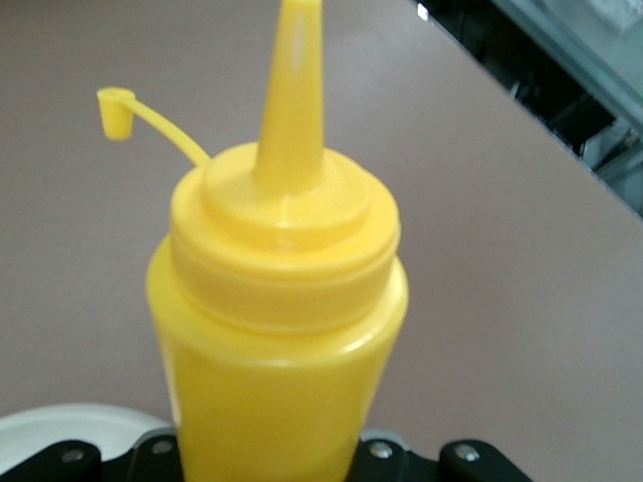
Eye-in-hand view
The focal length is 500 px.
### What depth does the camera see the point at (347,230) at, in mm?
Somewhere near 73 mm.

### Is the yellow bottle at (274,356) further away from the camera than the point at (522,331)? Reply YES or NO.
NO

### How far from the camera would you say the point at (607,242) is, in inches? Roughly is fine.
I'd estimate 29 in.

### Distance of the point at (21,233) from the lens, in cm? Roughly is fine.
Looks like 31 cm.

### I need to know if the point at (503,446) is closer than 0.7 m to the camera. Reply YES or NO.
YES

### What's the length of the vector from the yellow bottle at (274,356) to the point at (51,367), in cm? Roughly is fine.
They're about 26 cm apart.

